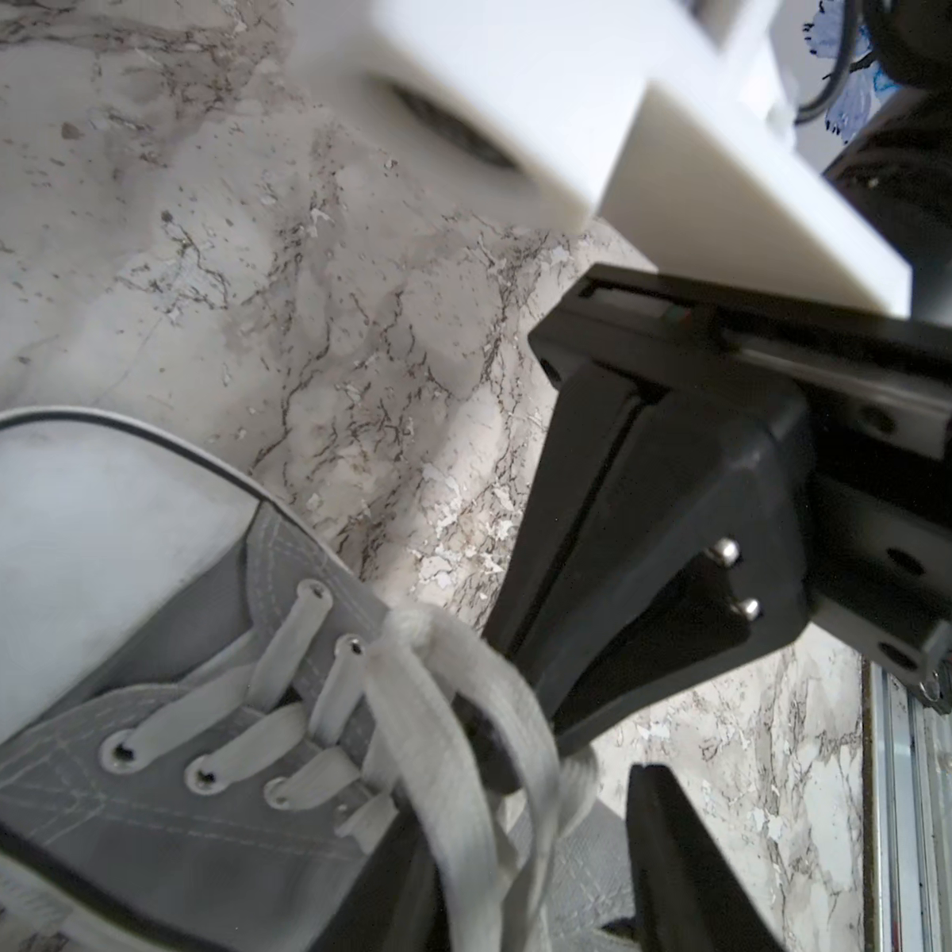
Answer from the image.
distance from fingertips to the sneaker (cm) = 8
